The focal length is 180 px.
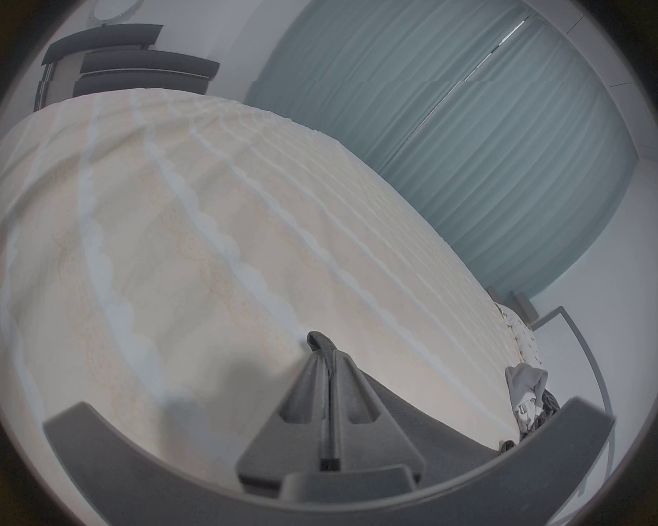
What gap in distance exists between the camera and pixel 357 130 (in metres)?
1.151

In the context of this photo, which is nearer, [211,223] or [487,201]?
[211,223]

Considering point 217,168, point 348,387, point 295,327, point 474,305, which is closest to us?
point 348,387

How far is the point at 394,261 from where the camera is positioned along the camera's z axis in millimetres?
263

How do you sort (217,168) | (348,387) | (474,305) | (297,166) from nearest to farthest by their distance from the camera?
(348,387) → (217,168) → (297,166) → (474,305)

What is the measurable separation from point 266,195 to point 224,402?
0.584 ft

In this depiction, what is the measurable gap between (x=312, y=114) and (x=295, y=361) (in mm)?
1723

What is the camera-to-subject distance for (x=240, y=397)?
6.6 centimetres

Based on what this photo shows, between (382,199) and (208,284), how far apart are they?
1.746 feet

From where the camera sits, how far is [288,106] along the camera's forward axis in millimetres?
1257

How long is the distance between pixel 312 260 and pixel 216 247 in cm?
7.9

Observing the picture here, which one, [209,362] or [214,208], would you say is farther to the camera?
[214,208]

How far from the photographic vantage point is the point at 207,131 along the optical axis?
194 mm

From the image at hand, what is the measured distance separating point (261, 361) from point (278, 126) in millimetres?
570

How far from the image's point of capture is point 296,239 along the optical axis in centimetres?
16.1

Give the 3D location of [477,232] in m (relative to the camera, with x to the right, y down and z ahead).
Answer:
(1.119, -0.222, 1.074)

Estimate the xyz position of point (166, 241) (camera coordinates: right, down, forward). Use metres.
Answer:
(-0.100, -0.013, 0.086)

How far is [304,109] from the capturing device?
1.219 metres

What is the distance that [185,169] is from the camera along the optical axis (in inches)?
5.03

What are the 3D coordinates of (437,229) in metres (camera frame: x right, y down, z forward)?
(0.833, -0.247, 1.212)

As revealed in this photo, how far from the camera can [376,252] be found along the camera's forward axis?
0.799ft

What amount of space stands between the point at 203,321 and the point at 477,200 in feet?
5.001

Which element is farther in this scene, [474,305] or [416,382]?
[474,305]
